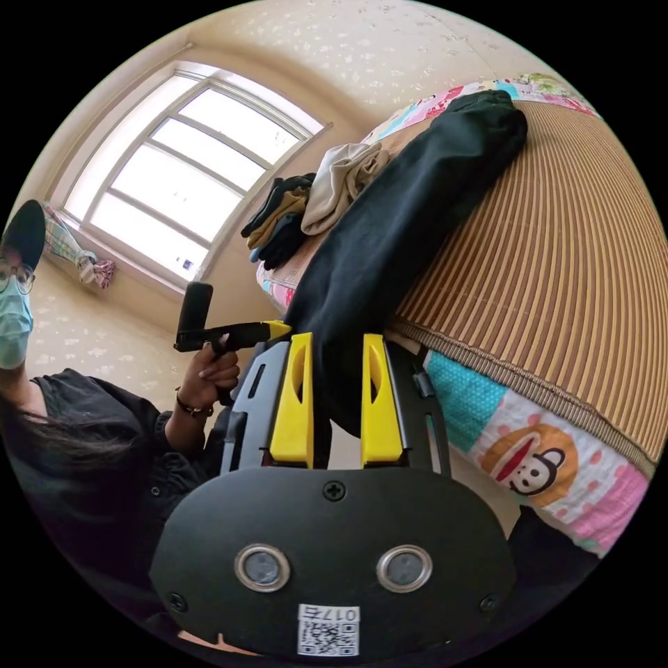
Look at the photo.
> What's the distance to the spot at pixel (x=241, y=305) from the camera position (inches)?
Around 54.7in.
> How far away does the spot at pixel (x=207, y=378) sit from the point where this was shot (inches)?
Looks like 9.8in.
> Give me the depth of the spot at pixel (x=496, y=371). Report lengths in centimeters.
Somewhere near 9.6cm.
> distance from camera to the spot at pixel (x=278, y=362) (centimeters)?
It's roughly 9.4cm from the lens.
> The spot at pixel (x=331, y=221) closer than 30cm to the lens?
no
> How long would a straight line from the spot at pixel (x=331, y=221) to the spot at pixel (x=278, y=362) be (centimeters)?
That's roughly 42.2cm.
